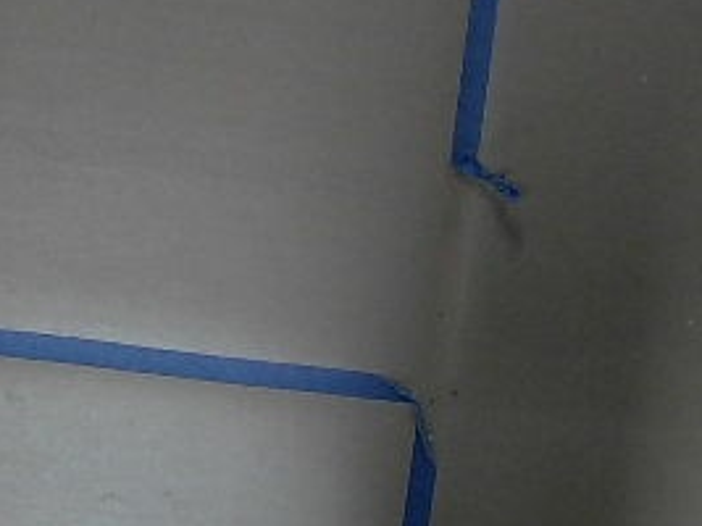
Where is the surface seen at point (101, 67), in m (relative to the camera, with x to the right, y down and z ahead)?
(-0.091, -0.071, 0.454)

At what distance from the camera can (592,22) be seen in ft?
1.493

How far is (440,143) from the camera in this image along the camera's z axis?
0.456 metres

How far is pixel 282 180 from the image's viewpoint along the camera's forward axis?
0.456m

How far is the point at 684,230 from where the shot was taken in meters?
0.458

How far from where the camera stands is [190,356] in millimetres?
458

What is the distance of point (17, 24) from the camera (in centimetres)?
45.3

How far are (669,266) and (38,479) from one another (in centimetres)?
25.2

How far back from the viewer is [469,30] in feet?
1.492

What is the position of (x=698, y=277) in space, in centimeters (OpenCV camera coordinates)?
(13.0, 0.6, 45.9)

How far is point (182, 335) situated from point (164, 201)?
5.0 cm

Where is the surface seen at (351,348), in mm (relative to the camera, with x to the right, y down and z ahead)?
(0, 32, 459)

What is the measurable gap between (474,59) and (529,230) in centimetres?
6.5

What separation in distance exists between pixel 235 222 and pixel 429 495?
12.7 cm

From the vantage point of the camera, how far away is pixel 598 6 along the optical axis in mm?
455

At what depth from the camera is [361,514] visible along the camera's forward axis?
461mm

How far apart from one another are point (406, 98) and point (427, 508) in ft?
0.506

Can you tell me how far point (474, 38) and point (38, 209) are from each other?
172 mm
